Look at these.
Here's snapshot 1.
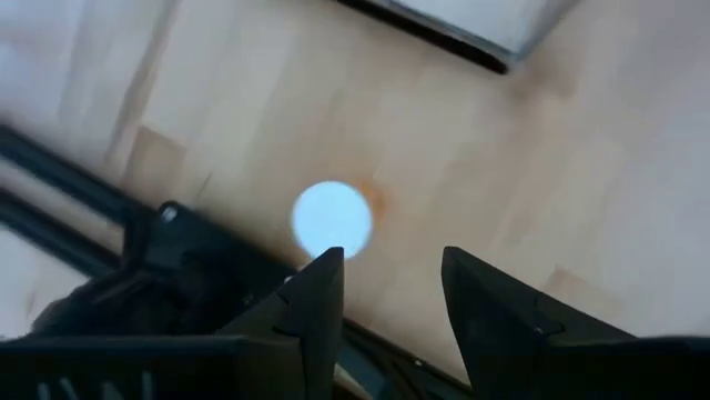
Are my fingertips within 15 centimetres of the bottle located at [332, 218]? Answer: Yes
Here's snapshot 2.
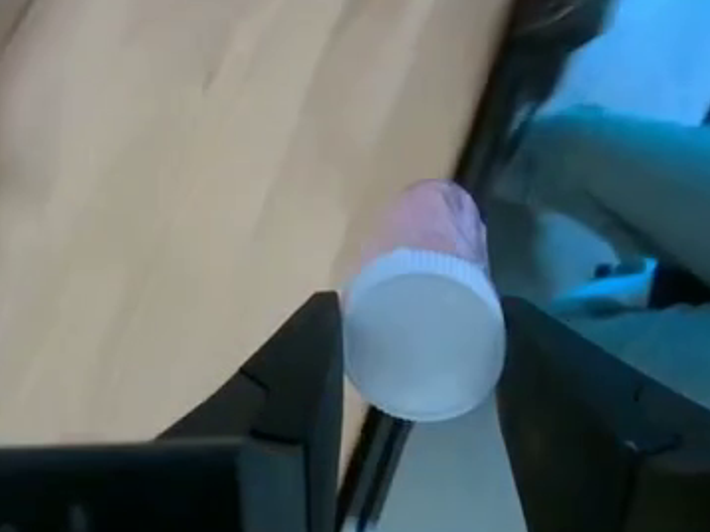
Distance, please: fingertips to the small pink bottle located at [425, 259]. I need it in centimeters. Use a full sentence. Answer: Distance from the claw tips to the small pink bottle located at [425, 259] is estimated at 1.9 centimetres.
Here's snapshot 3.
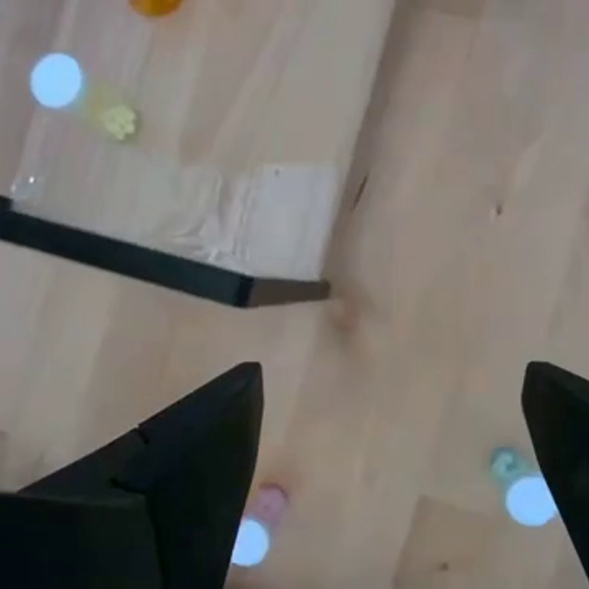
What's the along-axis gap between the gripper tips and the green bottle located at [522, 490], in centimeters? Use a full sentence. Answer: The approach depth from the fingertips to the green bottle located at [522, 490] is about 12.9 centimetres.
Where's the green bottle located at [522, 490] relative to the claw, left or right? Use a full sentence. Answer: To reach the green bottle located at [522, 490], the hand has to go right.
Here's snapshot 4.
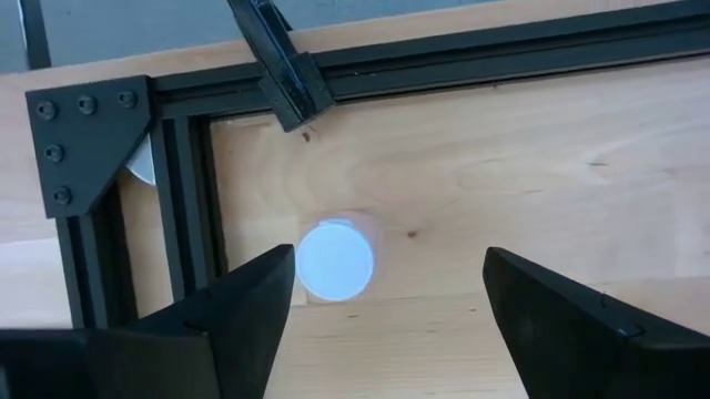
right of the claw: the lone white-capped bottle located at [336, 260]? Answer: No
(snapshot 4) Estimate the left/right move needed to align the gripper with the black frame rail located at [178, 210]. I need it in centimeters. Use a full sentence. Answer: The left/right gap between the gripper fingers and the black frame rail located at [178, 210] measures 9.5 centimetres to the left.
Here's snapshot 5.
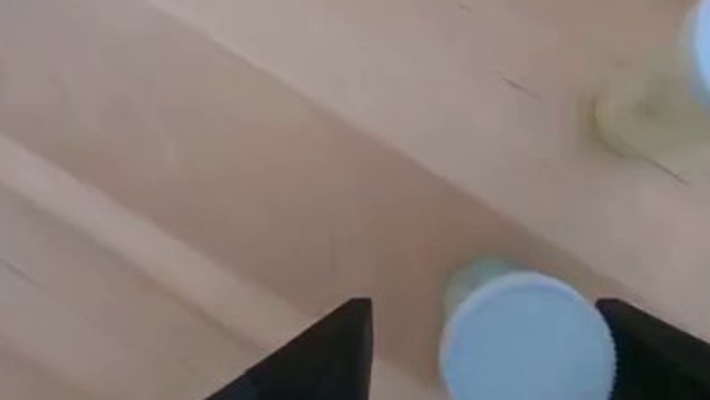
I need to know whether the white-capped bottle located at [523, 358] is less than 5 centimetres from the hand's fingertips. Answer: Yes
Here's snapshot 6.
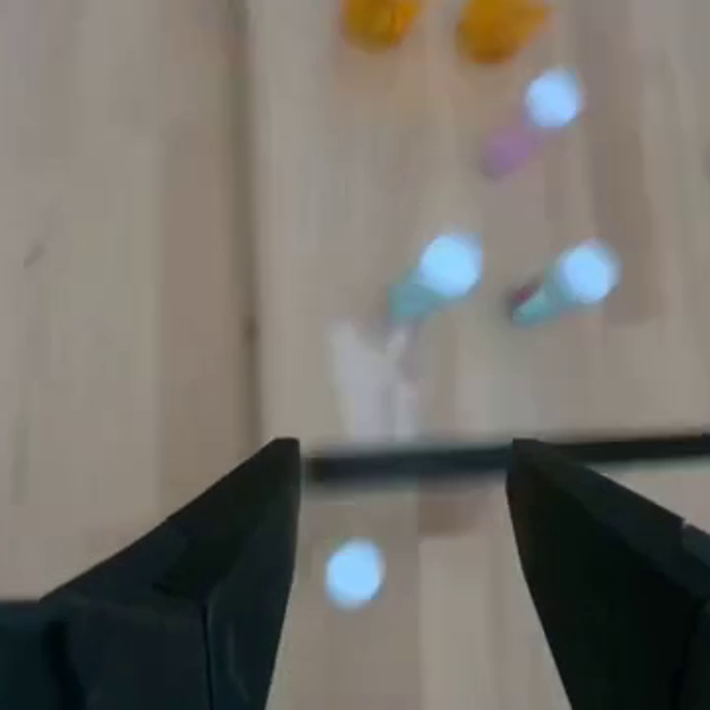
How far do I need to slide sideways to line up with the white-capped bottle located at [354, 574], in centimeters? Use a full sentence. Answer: The side-to-side move that centers the gripper on the white-capped bottle located at [354, 574] is 1.0 centimetres to the left.
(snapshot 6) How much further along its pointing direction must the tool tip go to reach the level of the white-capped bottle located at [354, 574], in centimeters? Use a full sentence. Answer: Looking down the gripper's axis, the fingertips are behind the white-capped bottle located at [354, 574] by 13.9 centimetres.
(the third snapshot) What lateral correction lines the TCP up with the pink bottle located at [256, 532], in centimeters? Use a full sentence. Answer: The sideways correction needed to align the end effector with the pink bottle located at [256, 532] is 5.8 centimetres to the left.
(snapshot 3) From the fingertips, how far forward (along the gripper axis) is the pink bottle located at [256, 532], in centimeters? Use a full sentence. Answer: The remaining forward travel before the fingers are even with the pink bottle located at [256, 532] is 13.2 centimetres.
